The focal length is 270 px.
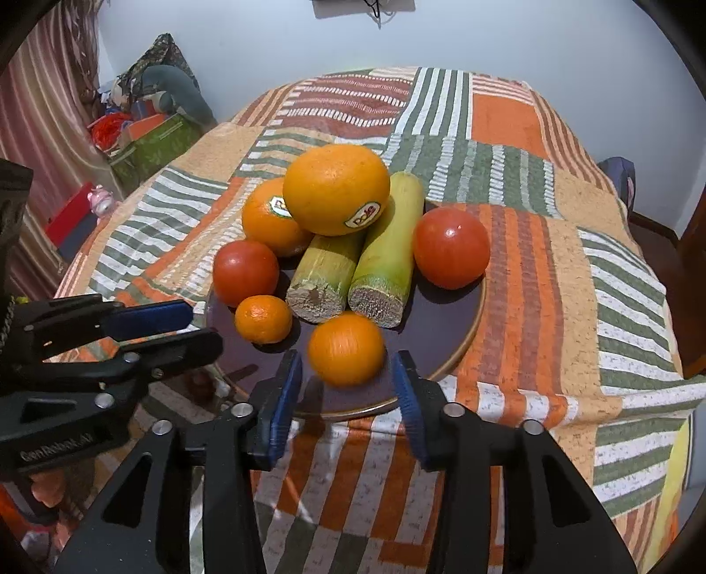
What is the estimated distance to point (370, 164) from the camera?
135mm

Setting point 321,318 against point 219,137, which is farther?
point 219,137

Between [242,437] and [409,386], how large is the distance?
5.8 centimetres

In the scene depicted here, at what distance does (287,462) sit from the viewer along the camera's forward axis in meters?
0.12

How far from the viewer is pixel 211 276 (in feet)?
0.71

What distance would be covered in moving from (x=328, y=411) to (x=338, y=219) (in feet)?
0.32

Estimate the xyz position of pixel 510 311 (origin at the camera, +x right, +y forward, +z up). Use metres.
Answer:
(0.102, 0.146, -0.011)

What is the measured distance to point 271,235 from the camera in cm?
18.2

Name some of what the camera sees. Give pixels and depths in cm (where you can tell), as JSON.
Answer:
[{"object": "dark purple plate", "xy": [441, 318], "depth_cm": 14.7}, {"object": "chair", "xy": [693, 283]}]

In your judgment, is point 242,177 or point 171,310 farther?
point 242,177

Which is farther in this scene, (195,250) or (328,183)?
(195,250)

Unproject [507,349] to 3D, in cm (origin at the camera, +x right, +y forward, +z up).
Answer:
(9.2, 13.3, -3.2)

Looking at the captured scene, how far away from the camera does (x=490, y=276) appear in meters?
0.17

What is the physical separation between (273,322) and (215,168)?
0.32m

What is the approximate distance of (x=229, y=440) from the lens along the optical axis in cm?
6.2

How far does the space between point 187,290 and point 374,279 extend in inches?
6.55

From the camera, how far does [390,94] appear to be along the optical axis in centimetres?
36.1

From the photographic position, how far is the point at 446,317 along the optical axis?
14.5 cm
